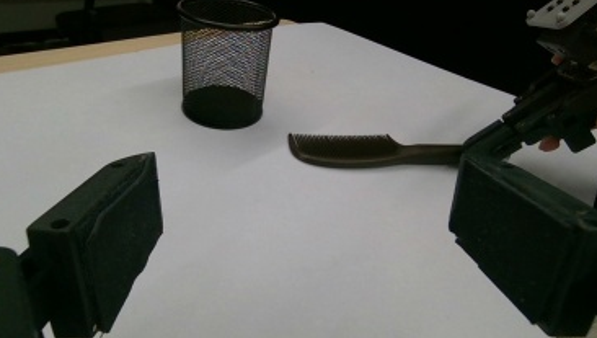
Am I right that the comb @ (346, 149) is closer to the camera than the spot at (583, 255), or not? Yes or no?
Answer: no
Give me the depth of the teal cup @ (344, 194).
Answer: can't see any teal cup
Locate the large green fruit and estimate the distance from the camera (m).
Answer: can't see any large green fruit
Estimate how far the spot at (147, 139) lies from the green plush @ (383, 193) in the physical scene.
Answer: not in this picture
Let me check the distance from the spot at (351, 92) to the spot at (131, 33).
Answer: 0.904m
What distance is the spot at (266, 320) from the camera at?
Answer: 0.195m
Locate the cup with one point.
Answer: (227, 61)
